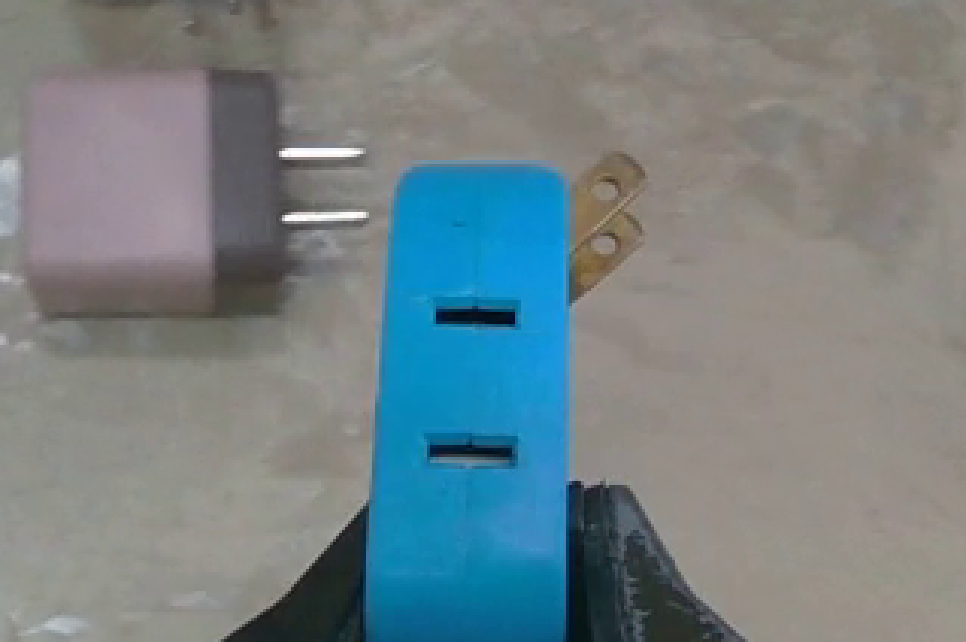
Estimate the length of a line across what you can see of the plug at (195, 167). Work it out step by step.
True size: about 4.3 cm
Opposite edges: (195, 71), (195, 313)
Size in pixels = 313 - 71 = 242 px
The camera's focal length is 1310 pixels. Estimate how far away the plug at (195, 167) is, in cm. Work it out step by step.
Distance from the camera = focal length * true size / size in pixels = 1310 * 4.3 / 242 = 23.3 cm
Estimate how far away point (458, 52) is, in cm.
27.8
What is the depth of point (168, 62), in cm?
26.0
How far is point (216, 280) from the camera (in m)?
0.228
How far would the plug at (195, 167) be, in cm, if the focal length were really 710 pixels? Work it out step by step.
Distance from the camera = focal length * true size / size in pixels = 710 * 4.3 / 242 = 12.6 cm
